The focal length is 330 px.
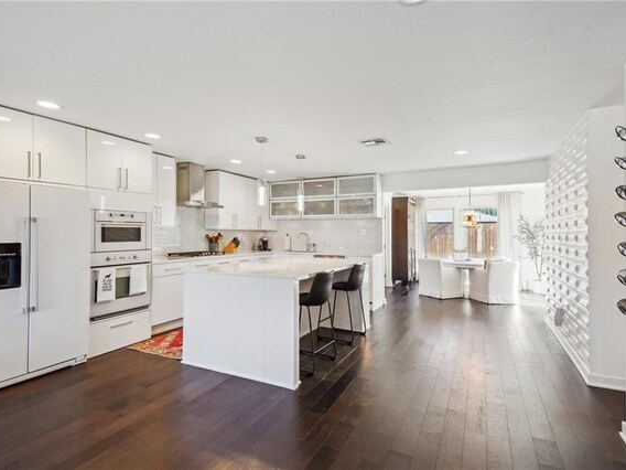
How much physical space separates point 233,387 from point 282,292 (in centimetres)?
90

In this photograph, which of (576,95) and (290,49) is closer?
(290,49)

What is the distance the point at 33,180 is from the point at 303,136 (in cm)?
263

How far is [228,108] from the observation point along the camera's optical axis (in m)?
2.89

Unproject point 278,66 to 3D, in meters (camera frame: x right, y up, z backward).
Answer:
(-0.23, 1.10, -2.17)

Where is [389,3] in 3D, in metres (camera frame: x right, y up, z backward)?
(0.36, 1.09, -1.58)

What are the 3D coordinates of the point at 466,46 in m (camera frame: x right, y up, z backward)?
(0.90, 1.10, -1.96)

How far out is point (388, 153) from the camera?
458cm

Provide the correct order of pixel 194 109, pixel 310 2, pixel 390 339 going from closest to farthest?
pixel 310 2, pixel 194 109, pixel 390 339

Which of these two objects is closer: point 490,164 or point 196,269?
point 196,269

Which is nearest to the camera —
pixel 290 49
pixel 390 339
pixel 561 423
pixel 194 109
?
pixel 290 49

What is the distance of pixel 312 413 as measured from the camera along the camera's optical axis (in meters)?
2.39

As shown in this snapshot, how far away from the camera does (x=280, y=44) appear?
191 cm

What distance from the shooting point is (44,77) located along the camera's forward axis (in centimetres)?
228

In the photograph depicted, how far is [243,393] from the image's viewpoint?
2694mm

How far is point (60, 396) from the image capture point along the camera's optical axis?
8.50 ft

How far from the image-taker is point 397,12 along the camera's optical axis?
1.64 meters

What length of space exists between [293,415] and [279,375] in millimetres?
506

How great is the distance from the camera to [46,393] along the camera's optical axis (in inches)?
104

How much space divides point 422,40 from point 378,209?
4.24m

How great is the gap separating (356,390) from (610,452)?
5.18ft

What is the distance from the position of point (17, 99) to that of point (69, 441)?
8.63ft

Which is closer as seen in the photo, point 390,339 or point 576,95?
point 576,95
